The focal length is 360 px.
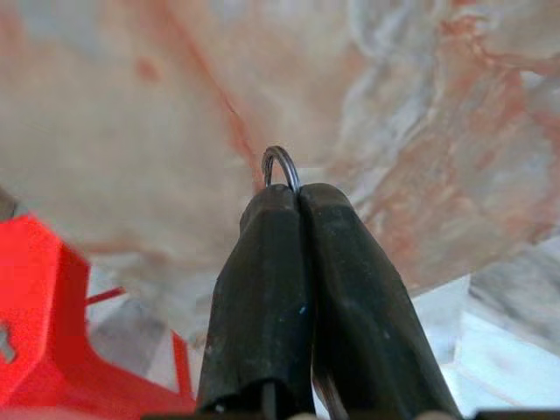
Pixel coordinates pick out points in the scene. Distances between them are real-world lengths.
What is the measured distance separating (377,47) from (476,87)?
0.108 metres

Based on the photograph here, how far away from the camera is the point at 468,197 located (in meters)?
0.384

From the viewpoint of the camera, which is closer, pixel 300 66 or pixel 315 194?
pixel 315 194

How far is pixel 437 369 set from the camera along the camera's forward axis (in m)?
0.061

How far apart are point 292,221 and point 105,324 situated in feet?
2.917

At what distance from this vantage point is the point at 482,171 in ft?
1.183

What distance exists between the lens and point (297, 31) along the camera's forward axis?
0.204 metres

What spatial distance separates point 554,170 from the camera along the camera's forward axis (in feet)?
1.349

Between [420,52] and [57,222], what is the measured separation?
0.882 ft

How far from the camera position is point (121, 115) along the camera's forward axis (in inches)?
7.81

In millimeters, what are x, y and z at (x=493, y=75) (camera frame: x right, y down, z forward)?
(172, -106, 281)

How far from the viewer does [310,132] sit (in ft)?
0.831

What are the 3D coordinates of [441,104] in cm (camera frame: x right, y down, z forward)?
(12.9, -8.3, 28.0)

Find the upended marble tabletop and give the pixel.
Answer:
(175,106)

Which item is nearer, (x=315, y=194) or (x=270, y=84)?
(x=315, y=194)

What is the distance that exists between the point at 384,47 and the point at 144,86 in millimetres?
152

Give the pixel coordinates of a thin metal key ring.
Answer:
(283, 163)

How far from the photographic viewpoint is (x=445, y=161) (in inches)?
13.00

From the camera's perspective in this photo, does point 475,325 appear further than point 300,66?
Yes
